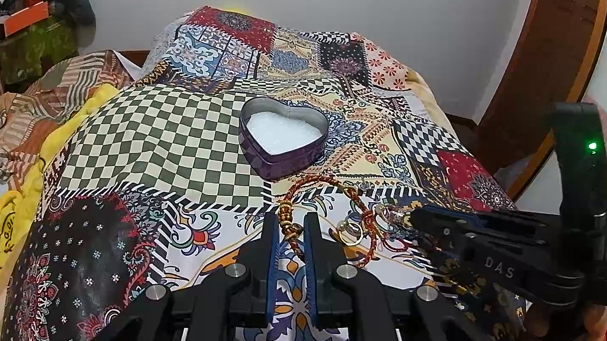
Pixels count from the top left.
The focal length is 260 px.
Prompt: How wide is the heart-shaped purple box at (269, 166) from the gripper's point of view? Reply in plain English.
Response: Best guess: 90 mm.

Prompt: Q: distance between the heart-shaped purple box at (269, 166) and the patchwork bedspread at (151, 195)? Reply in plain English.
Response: It's about 112 mm.

